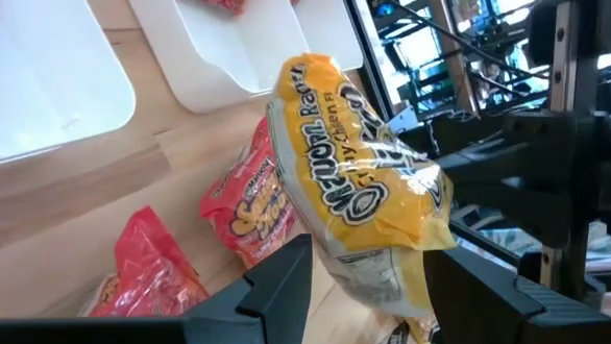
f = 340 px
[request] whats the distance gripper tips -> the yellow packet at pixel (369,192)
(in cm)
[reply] 2.6 cm, roughly.
